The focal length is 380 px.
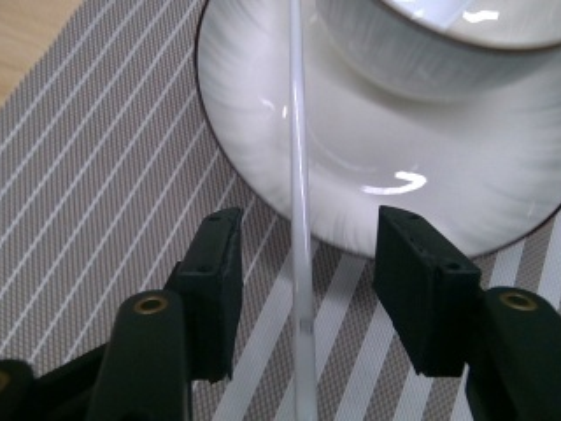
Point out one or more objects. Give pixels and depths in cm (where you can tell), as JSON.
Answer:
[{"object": "plate", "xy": [453, 167], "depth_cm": 18.3}, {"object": "mat", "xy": [39, 230], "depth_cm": 16.5}, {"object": "thin white chopstick", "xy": [298, 167]}]

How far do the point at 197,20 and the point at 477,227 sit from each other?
17.3 cm

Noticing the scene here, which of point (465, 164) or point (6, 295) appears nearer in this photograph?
point (6, 295)

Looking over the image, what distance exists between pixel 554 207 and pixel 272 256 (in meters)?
0.119

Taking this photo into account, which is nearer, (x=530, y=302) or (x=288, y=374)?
(x=530, y=302)

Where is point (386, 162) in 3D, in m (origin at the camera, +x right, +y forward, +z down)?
(0.050, 0.181, -0.023)

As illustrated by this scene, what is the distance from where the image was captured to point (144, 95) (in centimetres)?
18.7

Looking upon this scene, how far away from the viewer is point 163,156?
17.9cm

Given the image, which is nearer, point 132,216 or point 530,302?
point 530,302

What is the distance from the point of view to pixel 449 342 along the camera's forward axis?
7.3cm

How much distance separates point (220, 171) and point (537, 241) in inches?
6.21

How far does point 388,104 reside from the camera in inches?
7.38

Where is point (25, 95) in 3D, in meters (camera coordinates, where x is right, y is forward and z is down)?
(-0.123, 0.181, -0.055)

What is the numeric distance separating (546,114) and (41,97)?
0.244m

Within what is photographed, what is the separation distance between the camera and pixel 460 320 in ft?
0.236

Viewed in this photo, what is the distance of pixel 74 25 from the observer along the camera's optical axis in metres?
0.194

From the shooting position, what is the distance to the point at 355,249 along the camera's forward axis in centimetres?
14.7

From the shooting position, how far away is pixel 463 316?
0.235ft
